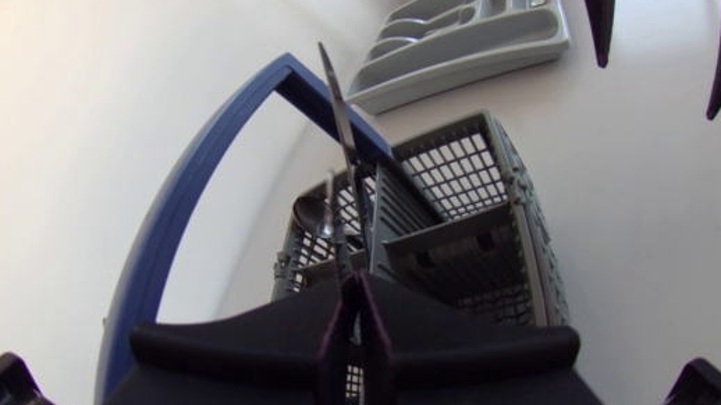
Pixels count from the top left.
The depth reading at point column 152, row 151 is 52 cm.
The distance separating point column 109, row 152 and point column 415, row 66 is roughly 58 cm.
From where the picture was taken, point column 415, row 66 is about 45 cm away.
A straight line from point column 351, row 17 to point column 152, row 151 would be 70 cm long.
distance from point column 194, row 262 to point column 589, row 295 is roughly 63 cm
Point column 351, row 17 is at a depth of 86 cm.
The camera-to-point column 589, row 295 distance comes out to 16 cm.
